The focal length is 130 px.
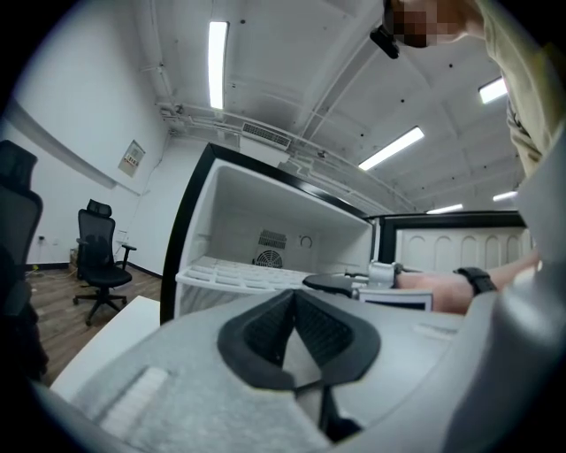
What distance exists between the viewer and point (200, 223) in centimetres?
17.8

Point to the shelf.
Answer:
(239, 273)

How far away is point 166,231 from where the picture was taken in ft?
6.927

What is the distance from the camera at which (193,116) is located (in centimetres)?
190.2

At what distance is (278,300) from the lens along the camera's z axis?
0.296 ft

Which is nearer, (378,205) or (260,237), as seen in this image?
(260,237)

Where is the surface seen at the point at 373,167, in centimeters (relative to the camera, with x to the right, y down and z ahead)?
(227.9, -151.7, 295.5)

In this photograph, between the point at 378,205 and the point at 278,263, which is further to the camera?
the point at 378,205

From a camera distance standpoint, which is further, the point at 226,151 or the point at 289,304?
the point at 226,151

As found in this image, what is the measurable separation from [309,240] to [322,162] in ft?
9.610

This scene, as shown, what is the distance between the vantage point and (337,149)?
2.772 meters

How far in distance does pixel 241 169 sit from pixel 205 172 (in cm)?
5.6

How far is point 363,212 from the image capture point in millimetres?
318

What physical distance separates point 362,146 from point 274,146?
1.919 metres

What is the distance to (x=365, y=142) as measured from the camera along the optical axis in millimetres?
2342

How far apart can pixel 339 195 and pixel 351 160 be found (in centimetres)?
94.0

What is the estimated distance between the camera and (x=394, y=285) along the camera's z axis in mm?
116

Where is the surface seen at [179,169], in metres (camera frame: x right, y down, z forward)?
(-2.283, -1.205, 2.275)
